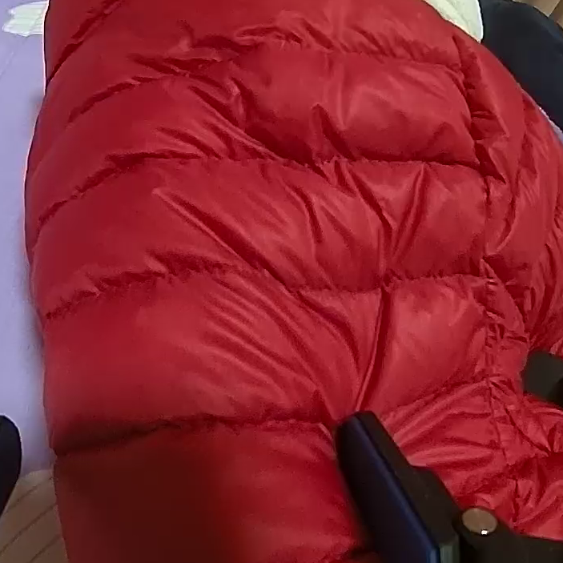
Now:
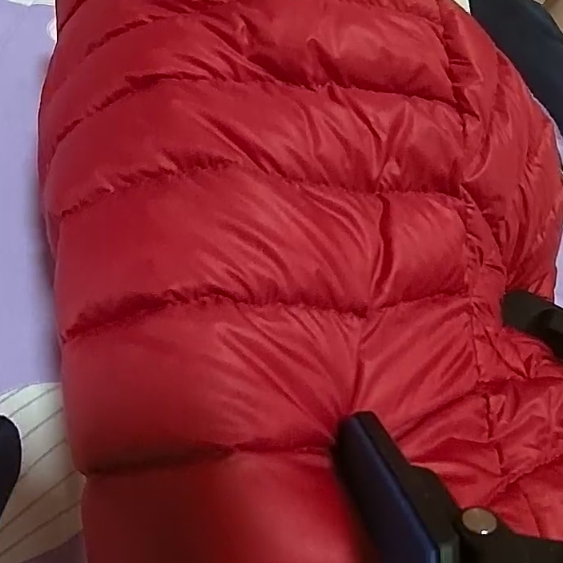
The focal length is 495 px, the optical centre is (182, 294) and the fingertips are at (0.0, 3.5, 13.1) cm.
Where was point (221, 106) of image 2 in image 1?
[212, 196]
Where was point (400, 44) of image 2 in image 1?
[415, 103]
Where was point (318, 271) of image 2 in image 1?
[316, 392]
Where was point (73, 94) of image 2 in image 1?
[55, 170]
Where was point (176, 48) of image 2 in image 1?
[163, 121]
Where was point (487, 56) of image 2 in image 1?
[512, 102]
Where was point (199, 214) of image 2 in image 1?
[190, 326]
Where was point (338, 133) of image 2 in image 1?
[341, 226]
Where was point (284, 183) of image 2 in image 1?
[281, 289]
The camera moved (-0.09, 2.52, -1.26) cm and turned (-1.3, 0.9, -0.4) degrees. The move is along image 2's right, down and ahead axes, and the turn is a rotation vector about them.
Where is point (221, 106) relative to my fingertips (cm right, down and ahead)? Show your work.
Match in image 1: (212, 196)
Lens distortion: too large to triangulate
Depth ~ 11.9 cm
Right of the camera ~ 1.0 cm
Down from the camera ~ -4.8 cm
From the fingertips = (right, down, depth) - fingertips = (1.0, -4.8, 11.9) - (0.0, 3.5, 13.1) = (1.0, -8.3, -1.2) cm
Between the fingers? no
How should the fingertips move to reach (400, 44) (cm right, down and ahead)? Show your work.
Match in image 1: (415, 103)
Lens distortion: too large to triangulate
Depth ~ 12.7 cm
Right of the camera ~ 6.7 cm
Down from the camera ~ -7.7 cm
From the fingertips = (right, down, depth) - fingertips = (6.7, -7.7, 12.7) - (0.0, 3.5, 13.1) = (6.7, -11.2, -0.4) cm
Between the fingers? no
